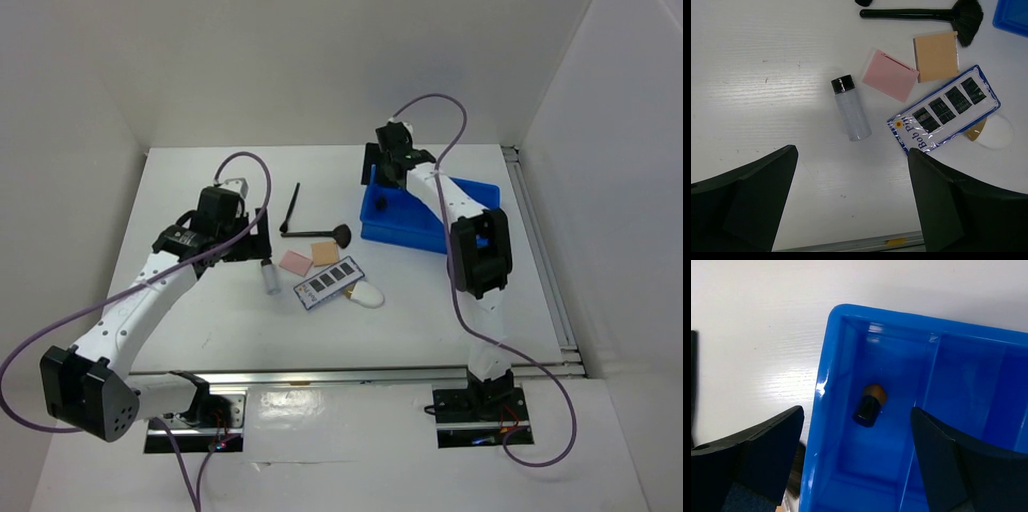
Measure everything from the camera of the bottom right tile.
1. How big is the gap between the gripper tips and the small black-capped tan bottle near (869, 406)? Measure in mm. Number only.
56
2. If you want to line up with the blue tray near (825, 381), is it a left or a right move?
left
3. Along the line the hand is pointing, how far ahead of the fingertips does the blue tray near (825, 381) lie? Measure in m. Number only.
0.029
